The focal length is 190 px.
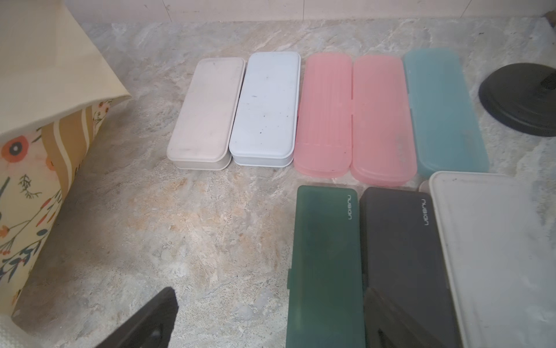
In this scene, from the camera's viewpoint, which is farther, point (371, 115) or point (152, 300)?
point (371, 115)

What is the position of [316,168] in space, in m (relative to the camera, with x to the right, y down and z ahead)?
(0.060, -0.017, 0.255)

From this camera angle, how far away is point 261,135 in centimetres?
27.0

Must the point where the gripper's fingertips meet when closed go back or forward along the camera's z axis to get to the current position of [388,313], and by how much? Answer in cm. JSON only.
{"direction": "back", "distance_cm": 2.1}

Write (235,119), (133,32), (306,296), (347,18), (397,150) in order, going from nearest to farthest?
(306,296)
(397,150)
(235,119)
(347,18)
(133,32)

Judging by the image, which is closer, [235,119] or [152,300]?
[152,300]

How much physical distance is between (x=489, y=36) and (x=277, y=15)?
1.276 feet

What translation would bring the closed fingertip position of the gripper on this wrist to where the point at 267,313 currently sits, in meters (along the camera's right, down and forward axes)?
(-0.004, 0.078, 0.110)

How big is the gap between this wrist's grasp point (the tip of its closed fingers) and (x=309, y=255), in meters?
0.124

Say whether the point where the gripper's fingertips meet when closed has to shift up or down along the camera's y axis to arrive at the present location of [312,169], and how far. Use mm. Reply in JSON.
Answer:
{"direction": "up", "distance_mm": 66}

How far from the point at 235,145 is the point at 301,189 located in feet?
0.352

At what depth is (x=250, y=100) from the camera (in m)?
0.302

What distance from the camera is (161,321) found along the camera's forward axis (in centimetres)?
7.9

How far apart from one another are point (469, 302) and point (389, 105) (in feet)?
0.754

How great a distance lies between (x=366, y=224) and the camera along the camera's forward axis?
0.711 ft

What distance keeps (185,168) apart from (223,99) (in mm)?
118

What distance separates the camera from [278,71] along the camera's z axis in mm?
320

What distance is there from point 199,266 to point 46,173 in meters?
0.183

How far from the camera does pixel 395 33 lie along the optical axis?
36.6 cm

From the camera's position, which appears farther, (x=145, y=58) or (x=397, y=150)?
(x=145, y=58)

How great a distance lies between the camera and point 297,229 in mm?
221

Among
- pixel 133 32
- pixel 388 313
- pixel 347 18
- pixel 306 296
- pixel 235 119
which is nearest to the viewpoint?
pixel 388 313

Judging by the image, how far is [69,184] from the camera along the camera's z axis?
235 mm

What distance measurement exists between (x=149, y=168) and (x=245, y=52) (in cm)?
28.1

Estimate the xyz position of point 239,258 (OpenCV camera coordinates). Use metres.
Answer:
(-0.036, 0.084, 0.232)

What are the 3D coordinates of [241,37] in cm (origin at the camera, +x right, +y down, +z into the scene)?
(-6.3, -28.9, 41.8)

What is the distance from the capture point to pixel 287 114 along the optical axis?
0.279 m
